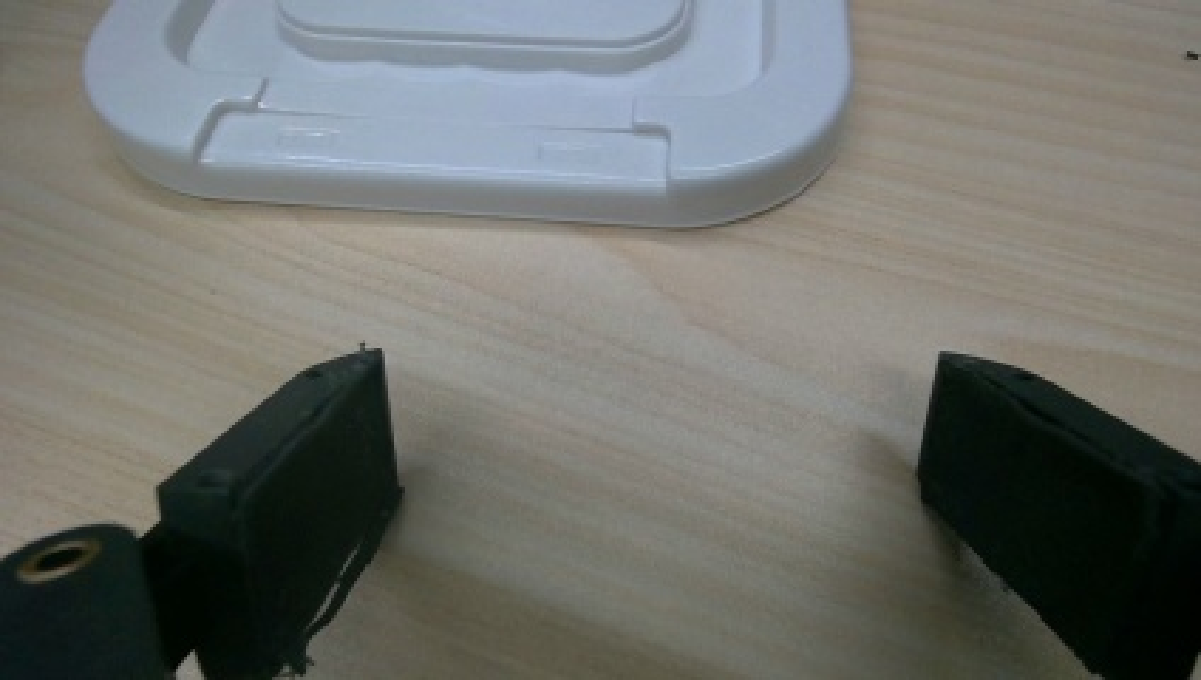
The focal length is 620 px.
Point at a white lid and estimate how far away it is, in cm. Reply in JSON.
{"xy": [635, 111], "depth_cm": 12.3}
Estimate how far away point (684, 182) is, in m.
0.12
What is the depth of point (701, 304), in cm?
11.6
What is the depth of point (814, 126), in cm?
12.0
